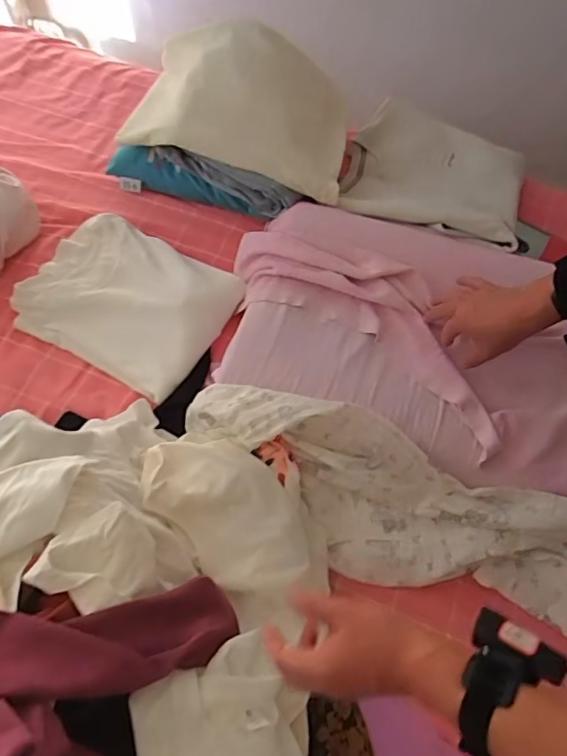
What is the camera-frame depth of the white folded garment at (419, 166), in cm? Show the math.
Opposite edges: (352, 139), (522, 182)
Actual size parallel to the image plane ≈ 31.3 cm
Size in the image = √((522 - 352)² + (182 - 139)²) = 175 px
Focal length ≈ 520 px
Depth = focal length · actual size / size in the image = 520 · 31.3 / 175 = 93.0 cm
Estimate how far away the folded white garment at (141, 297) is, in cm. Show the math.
Opposite edges: (48, 261), (209, 346)
Actual size parallel to the image plane ≈ 29.9 cm
Size in the image = √((209 - 48)² + (346 - 261)²) = 182 px
Depth = focal length · actual size / size in the image = 520 · 29.9 / 182 = 85.4 cm
